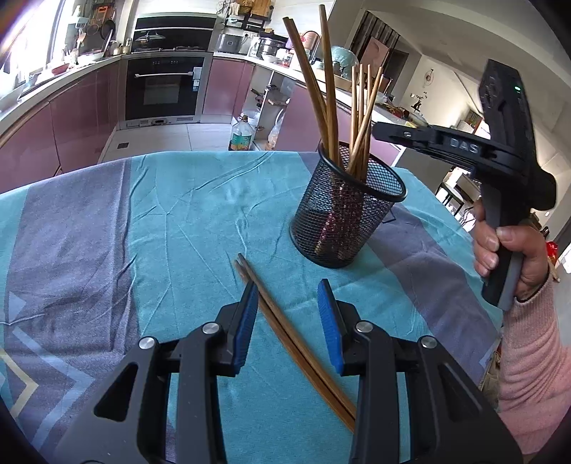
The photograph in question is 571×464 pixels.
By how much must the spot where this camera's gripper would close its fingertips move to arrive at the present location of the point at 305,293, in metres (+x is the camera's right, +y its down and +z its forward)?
(0.016, 0.021, 0.057)

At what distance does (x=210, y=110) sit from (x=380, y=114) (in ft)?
6.172

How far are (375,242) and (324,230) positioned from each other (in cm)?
11.0

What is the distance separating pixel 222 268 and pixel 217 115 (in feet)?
7.649

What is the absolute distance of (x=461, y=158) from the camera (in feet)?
0.365

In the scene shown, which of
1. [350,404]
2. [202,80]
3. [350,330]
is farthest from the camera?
[202,80]

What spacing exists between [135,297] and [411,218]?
0.403 metres

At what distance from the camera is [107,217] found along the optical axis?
16.5 centimetres

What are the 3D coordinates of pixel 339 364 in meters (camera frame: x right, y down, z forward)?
(0.018, 0.047, 0.065)

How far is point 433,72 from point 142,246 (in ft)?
17.992

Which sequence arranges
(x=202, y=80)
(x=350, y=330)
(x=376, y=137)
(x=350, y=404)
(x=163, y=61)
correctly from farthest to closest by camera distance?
(x=202, y=80) > (x=163, y=61) > (x=376, y=137) > (x=350, y=404) > (x=350, y=330)

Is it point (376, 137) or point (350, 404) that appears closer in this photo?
point (350, 404)

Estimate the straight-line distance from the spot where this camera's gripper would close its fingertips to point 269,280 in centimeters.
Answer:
5.8

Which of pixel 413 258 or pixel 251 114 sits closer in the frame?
pixel 413 258

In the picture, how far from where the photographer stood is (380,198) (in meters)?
0.152

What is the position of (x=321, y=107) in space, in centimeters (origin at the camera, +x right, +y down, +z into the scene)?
(2.5, -9.3, 14.6)

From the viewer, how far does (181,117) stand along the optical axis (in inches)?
72.32

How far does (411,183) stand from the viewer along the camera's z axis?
1.557 ft

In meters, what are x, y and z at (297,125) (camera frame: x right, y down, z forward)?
(0.055, -0.617, 1.185)

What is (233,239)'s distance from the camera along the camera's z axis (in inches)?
8.05

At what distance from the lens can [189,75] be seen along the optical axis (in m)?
1.526

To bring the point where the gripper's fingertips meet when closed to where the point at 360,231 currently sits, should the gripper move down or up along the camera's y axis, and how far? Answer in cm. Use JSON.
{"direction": "up", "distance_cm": 3.4}

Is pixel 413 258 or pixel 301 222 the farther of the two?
pixel 413 258

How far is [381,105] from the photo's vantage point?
1.012 meters

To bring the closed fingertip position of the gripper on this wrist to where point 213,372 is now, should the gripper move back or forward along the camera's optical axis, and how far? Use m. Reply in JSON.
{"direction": "back", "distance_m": 0.069}

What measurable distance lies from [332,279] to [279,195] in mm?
125

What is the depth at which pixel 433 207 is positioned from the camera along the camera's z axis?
42.3 centimetres
